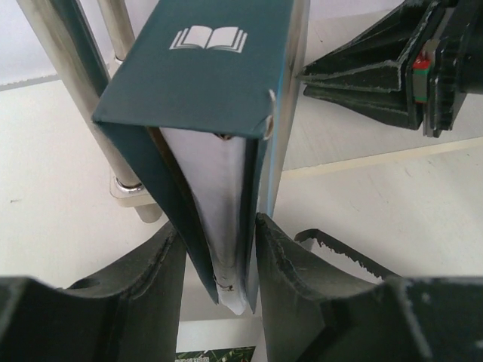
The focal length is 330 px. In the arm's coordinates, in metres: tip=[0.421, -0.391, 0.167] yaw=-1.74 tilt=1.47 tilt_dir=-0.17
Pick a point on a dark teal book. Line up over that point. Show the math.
Dark teal book: pixel (195, 112)
Going straight down, the gripper lands at: (220, 220)
Offset right in the picture: about -0.005 m
Offset up in the picture: about -0.010 m (measured in the arm's xy plane; from this camera angle, the point appears above the landing spot)
Picture right, in the arm's axes = (cos(yaw), sin(yaw)) = (cos(-1.74), sin(-1.74)) = (-0.168, -0.986)
Picture up, in the arm's axes = (-sin(yaw), cos(yaw)) = (0.986, -0.168)
Move = offset right * picture right + offset up * picture up = -0.005 * (-0.168, -0.986) + (-0.010) * (0.986, -0.168) = (-0.009, 0.007) m
Target = tip + move = (0.421, -0.391) + (-0.009, 0.007) = (0.412, -0.384) m
Length of the move = sqrt((-0.009)^2 + 0.007^2) = 0.011 m
Lined up before moving (within 0.02 m)? 0.011 < 0.02, so yes
